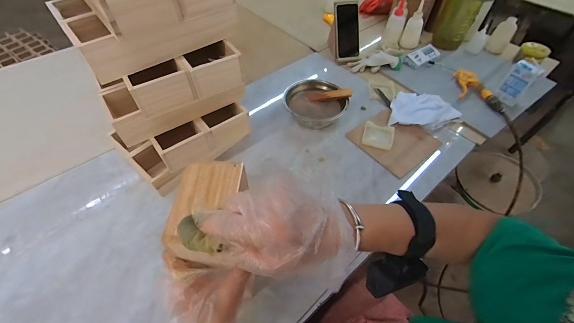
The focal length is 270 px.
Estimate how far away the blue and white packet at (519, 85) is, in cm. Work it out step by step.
Endpoints: (537, 62), (501, 102)
Physical size ≈ 14.9 cm
Size in the image = √((537 − 501)² + (102 − 62)²) = 54 px
Depth = focal length × physical size ÷ size in the image = 270 × 14.9 ÷ 54 = 74.5 cm
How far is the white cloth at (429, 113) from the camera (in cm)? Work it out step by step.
Endpoints: (390, 107), (462, 115)
Physical size ≈ 20.3 cm
Size in the image = √((462 − 390)² + (115 − 107)²) = 72 px
Depth = focal length × physical size ÷ size in the image = 270 × 20.3 ÷ 72 = 76.1 cm
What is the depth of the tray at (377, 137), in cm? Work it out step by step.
Endpoints: (363, 132), (393, 140)
Physical size ≈ 8.3 cm
Size in the image = √((393 − 363)² + (140 − 132)²) = 31 px
Depth = focal length × physical size ÷ size in the image = 270 × 8.3 ÷ 31 = 72.3 cm
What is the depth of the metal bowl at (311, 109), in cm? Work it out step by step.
Endpoints: (282, 102), (349, 102)
Physical size ≈ 18.5 cm
Size in the image = 349 − 282 = 67 px
Depth = focal length × physical size ÷ size in the image = 270 × 18.5 ÷ 67 = 74.6 cm
